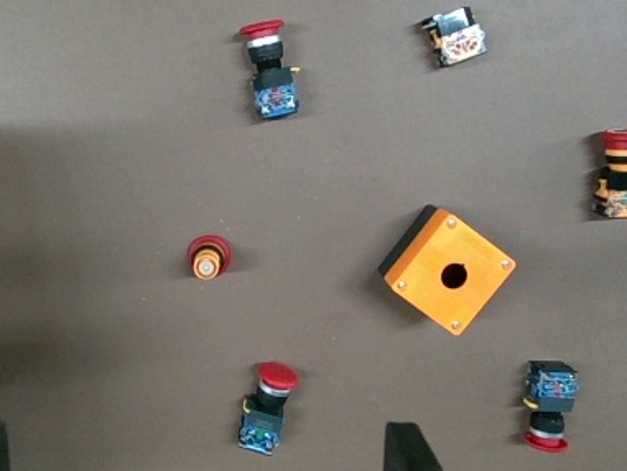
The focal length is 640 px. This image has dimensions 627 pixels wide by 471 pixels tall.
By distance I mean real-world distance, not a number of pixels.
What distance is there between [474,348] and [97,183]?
0.377 metres

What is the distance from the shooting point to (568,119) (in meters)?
0.580

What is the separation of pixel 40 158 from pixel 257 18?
225 mm

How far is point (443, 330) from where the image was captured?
607 mm

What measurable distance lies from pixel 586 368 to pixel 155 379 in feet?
1.332

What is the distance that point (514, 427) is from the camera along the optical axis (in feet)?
2.076

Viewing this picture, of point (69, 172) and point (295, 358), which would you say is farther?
point (295, 358)

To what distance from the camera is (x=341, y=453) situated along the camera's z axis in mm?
621

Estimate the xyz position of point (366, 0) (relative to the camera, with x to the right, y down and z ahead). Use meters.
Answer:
(0.043, -0.199, 0.543)

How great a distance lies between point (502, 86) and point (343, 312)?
24.3cm

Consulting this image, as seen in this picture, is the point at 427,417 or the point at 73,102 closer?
the point at 73,102

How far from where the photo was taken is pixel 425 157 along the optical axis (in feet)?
1.881

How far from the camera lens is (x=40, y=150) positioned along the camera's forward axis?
538 mm

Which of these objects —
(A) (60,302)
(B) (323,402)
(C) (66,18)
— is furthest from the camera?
(B) (323,402)

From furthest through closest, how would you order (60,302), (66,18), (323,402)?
(323,402) > (60,302) > (66,18)

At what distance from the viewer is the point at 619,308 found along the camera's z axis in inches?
24.39

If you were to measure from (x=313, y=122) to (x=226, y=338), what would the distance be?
0.694 ft

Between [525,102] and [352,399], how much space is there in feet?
1.017

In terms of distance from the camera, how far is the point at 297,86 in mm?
550

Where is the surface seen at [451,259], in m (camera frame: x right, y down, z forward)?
(0.110, 0.019, 0.528)

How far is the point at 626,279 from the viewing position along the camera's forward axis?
0.614 metres

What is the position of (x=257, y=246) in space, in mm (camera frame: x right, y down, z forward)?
(-51, 9, 573)

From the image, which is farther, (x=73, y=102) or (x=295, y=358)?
(x=295, y=358)
